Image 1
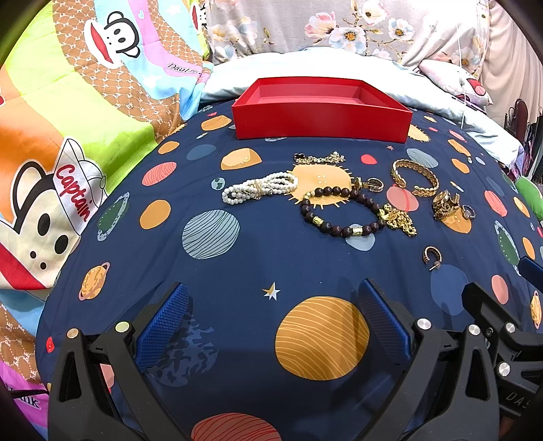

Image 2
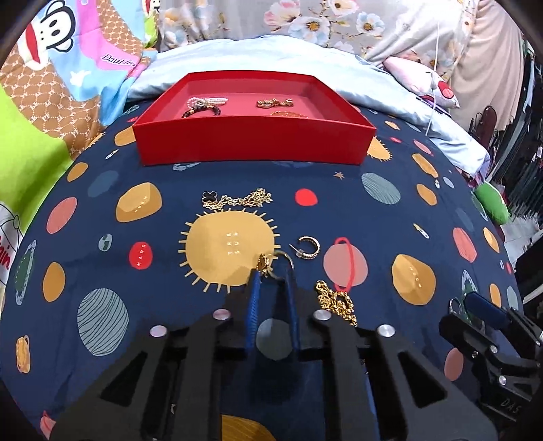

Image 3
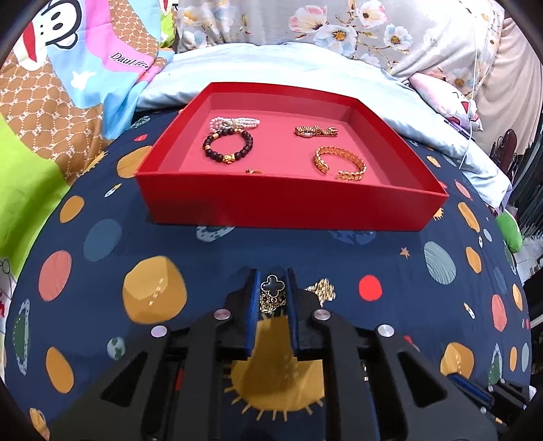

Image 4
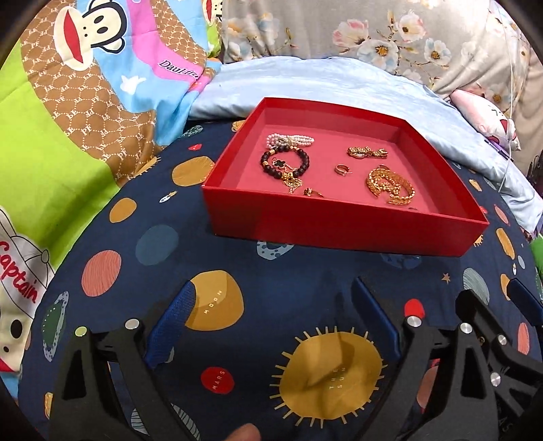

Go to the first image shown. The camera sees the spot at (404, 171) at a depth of 20 centimetres.
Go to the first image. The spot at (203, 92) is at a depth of 42 centimetres.
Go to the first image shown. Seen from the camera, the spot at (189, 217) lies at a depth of 17 centimetres.
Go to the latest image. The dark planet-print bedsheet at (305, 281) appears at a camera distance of 14 centimetres.
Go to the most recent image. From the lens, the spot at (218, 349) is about 10 centimetres away.
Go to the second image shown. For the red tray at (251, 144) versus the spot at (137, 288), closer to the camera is the spot at (137, 288).
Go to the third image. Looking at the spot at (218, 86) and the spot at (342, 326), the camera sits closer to the spot at (342, 326).
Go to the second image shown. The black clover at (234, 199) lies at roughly 17 centimetres from the camera.
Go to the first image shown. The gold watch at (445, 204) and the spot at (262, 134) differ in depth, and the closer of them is the gold watch at (445, 204).
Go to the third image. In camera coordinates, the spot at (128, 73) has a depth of 26 centimetres.
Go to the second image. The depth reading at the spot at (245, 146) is 18 centimetres.
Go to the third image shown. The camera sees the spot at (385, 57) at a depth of 73 centimetres.
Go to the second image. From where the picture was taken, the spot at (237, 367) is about 9 centimetres away.
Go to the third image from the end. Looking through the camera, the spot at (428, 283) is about 13 centimetres away.
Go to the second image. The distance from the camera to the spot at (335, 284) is 13 centimetres.
